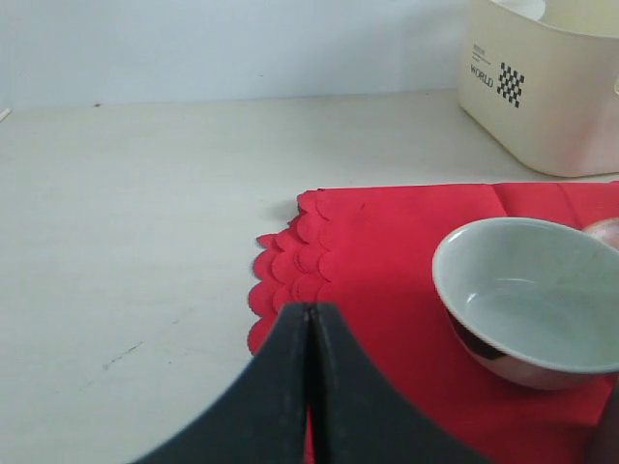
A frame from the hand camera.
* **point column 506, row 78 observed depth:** 0.496m
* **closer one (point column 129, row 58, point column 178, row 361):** point column 178, row 361
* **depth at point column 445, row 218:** 0.417m
